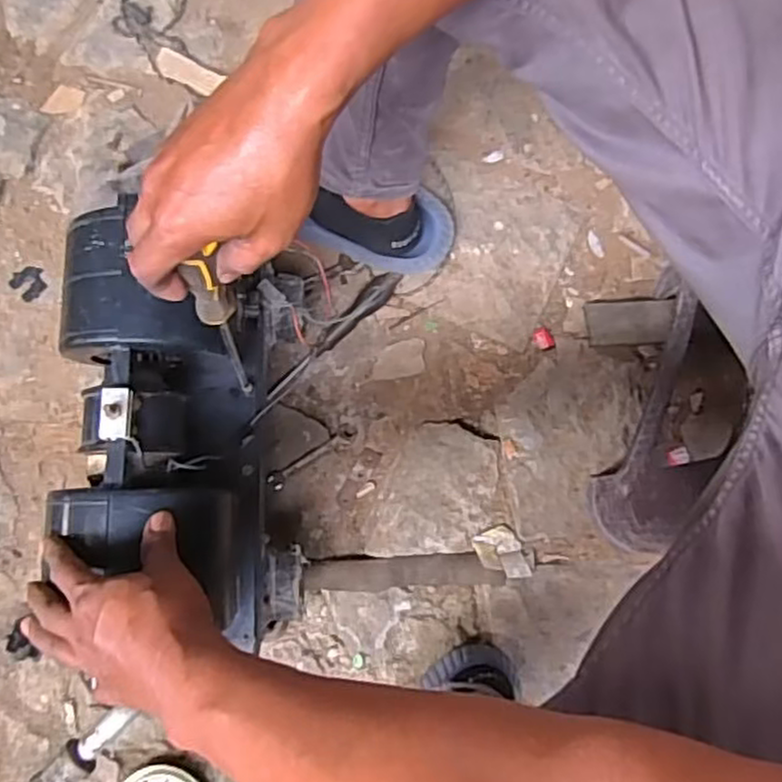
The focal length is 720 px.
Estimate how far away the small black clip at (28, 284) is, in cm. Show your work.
Endpoints: (18, 294), (42, 270)
Physical span ~ 4.0 cm
Span in pixels = sqrt((42 - 18)**2 + (294 - 270)**2) = 34 px
Depth = focal length * physical span / span in pixels = 720 * 4.0 / 34 = 84.7 cm
